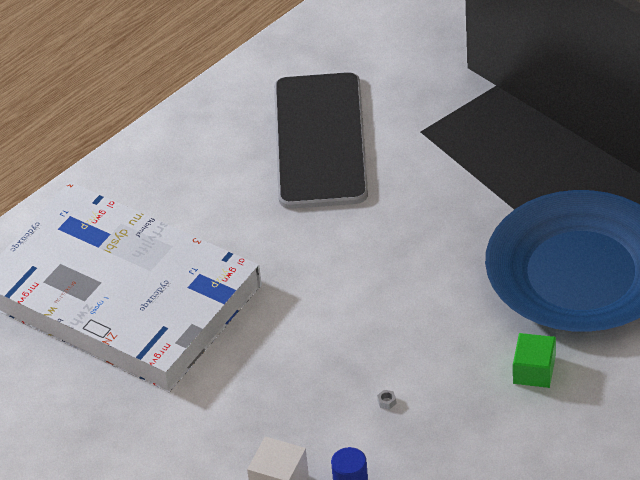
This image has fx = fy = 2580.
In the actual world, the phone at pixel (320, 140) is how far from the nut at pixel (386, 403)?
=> About 0.29 meters.
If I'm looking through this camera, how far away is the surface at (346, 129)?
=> About 2.15 meters.
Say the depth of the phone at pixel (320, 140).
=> About 2.14 meters.
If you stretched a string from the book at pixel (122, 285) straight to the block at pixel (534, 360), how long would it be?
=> About 0.33 meters.
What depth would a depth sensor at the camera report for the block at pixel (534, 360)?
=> About 1.94 meters.
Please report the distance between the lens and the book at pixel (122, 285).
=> About 2.02 meters.
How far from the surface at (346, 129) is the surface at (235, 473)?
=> About 0.36 meters.
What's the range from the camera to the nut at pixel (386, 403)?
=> About 1.95 meters.
